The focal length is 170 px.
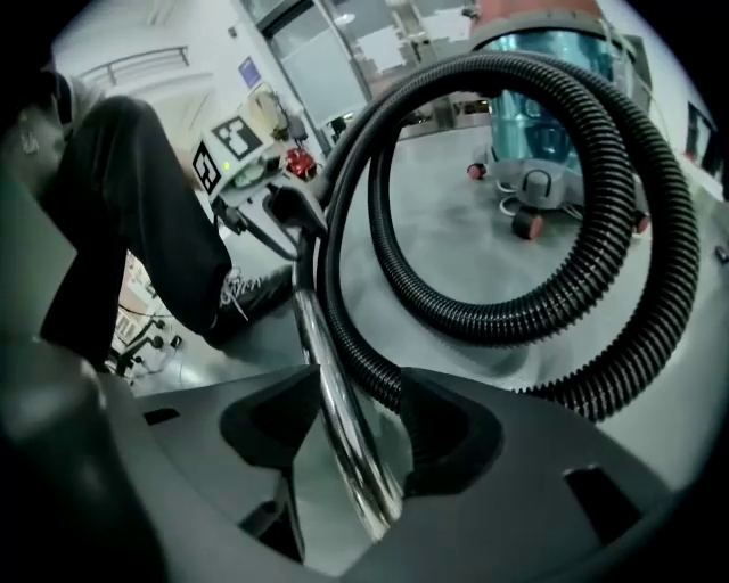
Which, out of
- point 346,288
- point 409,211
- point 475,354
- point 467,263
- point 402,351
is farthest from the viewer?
point 409,211

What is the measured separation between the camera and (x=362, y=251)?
333mm

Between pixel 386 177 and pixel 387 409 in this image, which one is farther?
pixel 386 177

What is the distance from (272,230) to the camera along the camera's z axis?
0.173 metres

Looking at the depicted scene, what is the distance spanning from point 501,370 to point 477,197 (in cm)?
35.3

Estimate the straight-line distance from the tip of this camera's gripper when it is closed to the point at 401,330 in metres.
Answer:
0.101

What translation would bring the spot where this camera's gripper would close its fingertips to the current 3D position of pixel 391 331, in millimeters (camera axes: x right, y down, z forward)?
(44, 2, 89)

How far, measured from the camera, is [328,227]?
0.753ft

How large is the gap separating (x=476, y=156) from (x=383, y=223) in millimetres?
441

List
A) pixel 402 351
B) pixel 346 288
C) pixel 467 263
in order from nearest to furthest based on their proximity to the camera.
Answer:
1. pixel 402 351
2. pixel 467 263
3. pixel 346 288

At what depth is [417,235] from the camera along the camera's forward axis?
0.300 metres

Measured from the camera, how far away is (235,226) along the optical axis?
198 mm

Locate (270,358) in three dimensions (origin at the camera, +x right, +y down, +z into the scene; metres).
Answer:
(-0.140, 0.114, 0.241)

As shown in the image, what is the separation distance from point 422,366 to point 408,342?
3.0cm

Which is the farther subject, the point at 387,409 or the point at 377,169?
the point at 377,169

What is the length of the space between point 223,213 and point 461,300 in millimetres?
305

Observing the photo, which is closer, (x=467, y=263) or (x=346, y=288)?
(x=467, y=263)

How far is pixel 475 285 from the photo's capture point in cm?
18.9

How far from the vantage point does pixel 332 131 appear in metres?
2.168

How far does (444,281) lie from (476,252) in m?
0.073

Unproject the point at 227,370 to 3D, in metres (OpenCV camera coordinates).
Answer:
(-0.253, 0.163, 0.262)

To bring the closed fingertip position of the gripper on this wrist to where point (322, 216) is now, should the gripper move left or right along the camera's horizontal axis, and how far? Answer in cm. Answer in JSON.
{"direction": "left", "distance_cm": 4.3}

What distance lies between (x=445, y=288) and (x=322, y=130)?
3.183m

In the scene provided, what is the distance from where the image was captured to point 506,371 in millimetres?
117

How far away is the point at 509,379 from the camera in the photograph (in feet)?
0.367

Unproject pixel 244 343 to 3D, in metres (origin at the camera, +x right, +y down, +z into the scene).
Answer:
(-0.226, 0.114, 0.292)

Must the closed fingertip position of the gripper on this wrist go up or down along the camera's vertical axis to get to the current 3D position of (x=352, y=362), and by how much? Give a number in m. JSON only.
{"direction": "down", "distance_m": 0.027}
